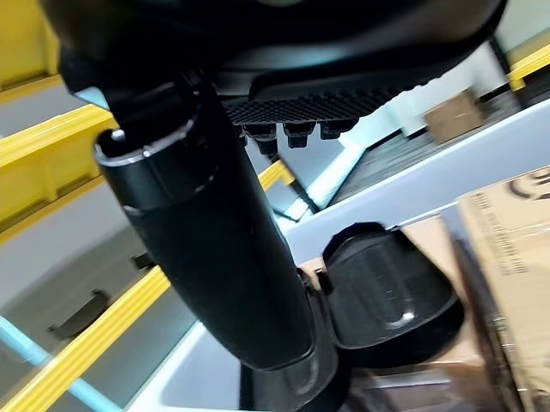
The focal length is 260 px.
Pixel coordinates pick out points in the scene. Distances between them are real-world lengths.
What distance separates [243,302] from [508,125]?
402 millimetres

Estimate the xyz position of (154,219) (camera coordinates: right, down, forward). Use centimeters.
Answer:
(-2.4, 0.1, 5.1)

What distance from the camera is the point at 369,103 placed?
63 millimetres

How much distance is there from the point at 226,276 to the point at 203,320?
17mm

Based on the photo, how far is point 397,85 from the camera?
0.05m

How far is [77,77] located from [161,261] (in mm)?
38

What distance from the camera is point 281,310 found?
7.2 centimetres

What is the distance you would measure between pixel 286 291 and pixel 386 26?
61 mm

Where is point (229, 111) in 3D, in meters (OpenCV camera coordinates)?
(-0.011, -0.025, 0.064)

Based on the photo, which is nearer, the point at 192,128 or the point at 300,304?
the point at 192,128

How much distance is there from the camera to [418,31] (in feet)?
0.14

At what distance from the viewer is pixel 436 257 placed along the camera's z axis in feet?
0.85

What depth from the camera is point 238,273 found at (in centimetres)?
6.1

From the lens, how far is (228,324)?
2.69 inches

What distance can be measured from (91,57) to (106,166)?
0.02 meters

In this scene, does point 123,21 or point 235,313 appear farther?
point 235,313

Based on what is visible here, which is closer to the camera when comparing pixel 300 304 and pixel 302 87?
pixel 302 87

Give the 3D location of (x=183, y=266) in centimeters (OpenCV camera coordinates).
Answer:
(-2.0, 1.2, 5.8)

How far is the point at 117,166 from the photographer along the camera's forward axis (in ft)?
0.15

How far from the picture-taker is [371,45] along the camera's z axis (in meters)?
0.05
